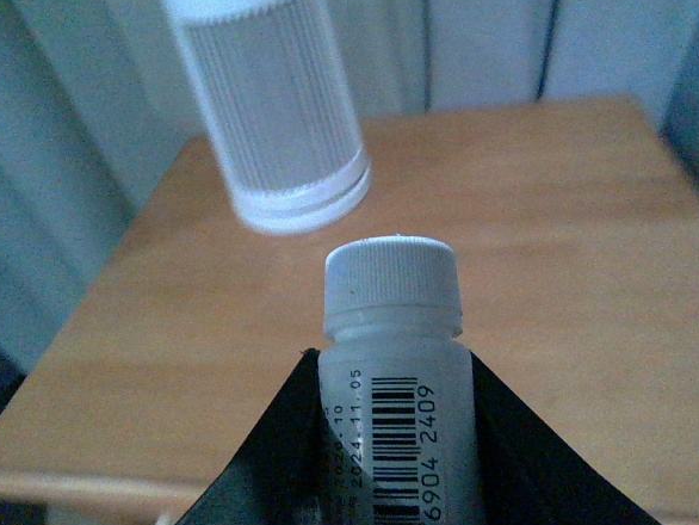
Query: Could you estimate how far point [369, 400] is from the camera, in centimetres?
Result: That's 7.5 centimetres.
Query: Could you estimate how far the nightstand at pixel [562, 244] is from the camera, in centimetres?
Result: That's 31.5 centimetres.
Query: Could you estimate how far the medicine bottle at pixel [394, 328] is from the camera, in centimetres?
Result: That's 8.0 centimetres.
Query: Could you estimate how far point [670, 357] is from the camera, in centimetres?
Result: That's 24.3 centimetres.
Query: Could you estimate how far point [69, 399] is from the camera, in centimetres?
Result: That's 31.0 centimetres.
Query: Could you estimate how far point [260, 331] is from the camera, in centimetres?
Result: That's 31.8 centimetres.
